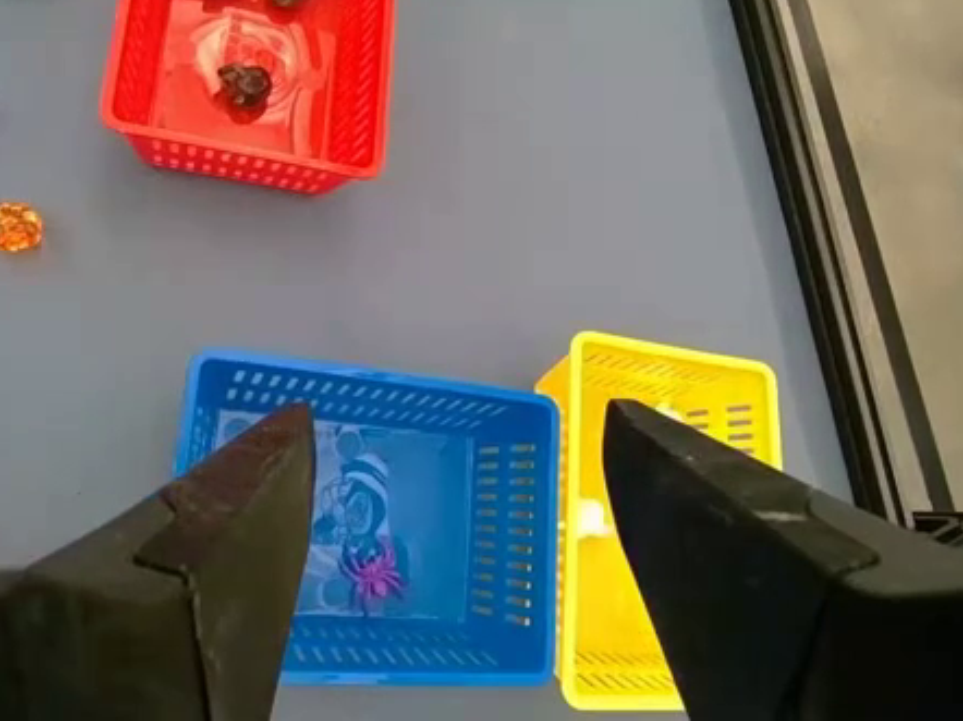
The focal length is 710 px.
(1) Gripper pointing at the red basket near (258, 55) with under 0.05 meters of offset from its axis? Write 1 for yes and 0 for no.
Solution: 0
(2) Depth estimate for the red basket near (258, 55), please. Answer in m.
Solution: 0.353
(3) How much should the hand move in the plane perpendicular to the gripper's axis to point right at the blue basket near (367, 519) in m? Use signs: + is left and up.
Solution: [+0.021, -0.138]
(4) Estimate the distance between the camera and the blue basket near (367, 519). Answer in m.
Solution: 0.319
